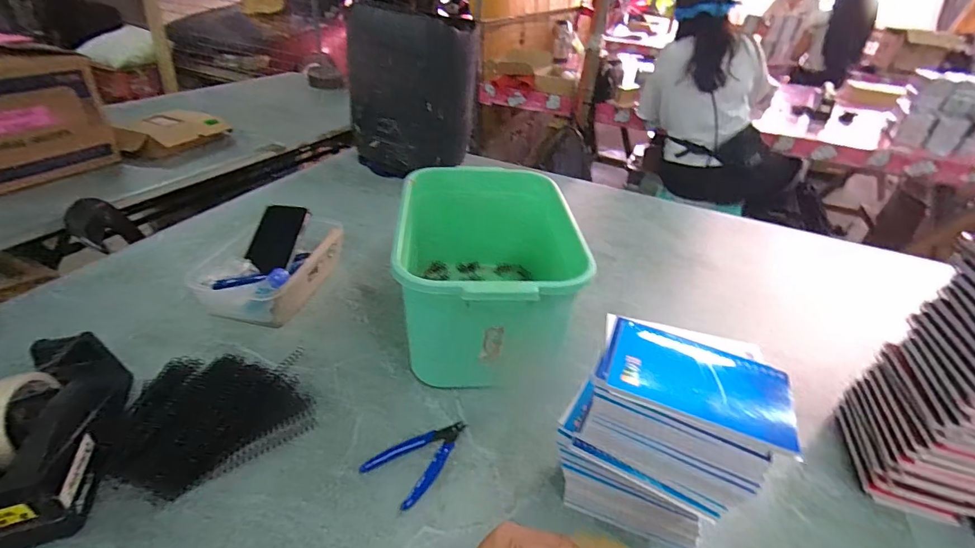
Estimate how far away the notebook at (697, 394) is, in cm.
34.3
